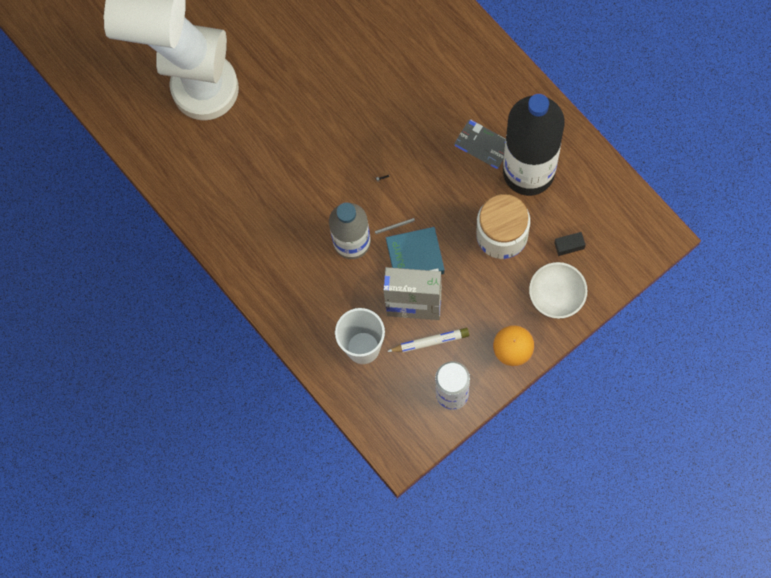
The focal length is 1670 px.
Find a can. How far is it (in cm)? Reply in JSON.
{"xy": [452, 385], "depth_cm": 257.7}
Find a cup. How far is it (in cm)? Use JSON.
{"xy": [361, 335], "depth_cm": 273.6}
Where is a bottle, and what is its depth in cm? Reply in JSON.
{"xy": [349, 230], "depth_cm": 265.0}
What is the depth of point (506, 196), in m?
2.689
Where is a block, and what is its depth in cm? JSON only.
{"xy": [569, 243], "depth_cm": 274.2}
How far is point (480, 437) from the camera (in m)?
3.455
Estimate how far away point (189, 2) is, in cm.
290.6
